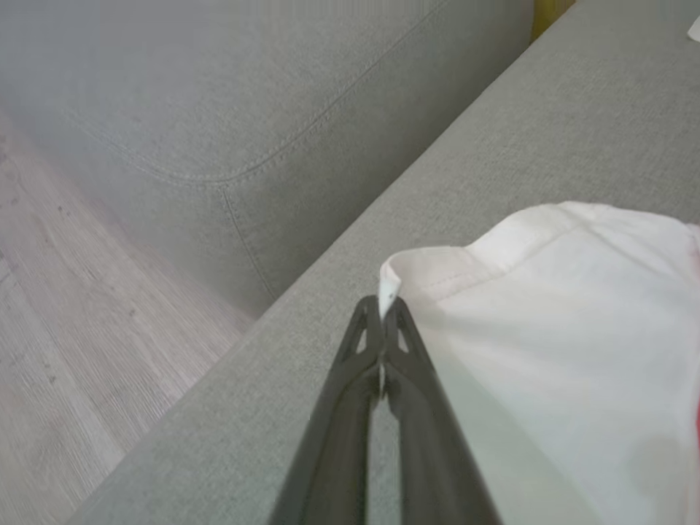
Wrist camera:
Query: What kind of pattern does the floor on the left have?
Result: It has a pale wood-grain pattern with thin lines between the planks.
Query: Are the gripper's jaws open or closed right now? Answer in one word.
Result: Closed
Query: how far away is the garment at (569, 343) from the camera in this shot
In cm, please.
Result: 14.2 cm
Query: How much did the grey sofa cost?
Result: The photo can't tell me what the sofa cost.
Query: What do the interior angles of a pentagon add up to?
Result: The interior angles of a simple pentagon add up to 540 degrees.
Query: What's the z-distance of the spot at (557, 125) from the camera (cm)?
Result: 20.7 cm
